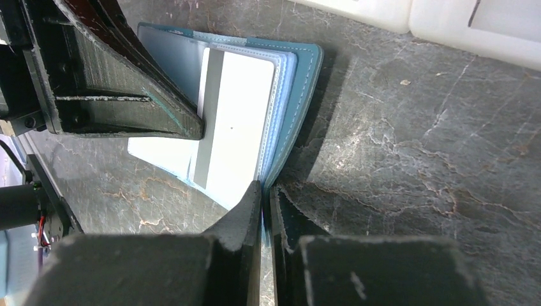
[request] Looking at this photo, what's the depth of point 211,153? Answer in inches. Return JSON.
[reply] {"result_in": 6.8}
[request] So is point 214,25 further from the camera than 20 inches, would you say? Return JSON.
[reply] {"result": false}
[request] Which is more close to camera, point 76,191 or point 30,237? Return JSON.
[reply] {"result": "point 76,191"}
[request] whats closer to the camera point 450,185 or point 112,167
Return JSON.
[reply] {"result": "point 450,185"}
[request] what is distance of point 520,281 to the camera
Answer in inches. Return JSON.
[reply] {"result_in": 3.6}
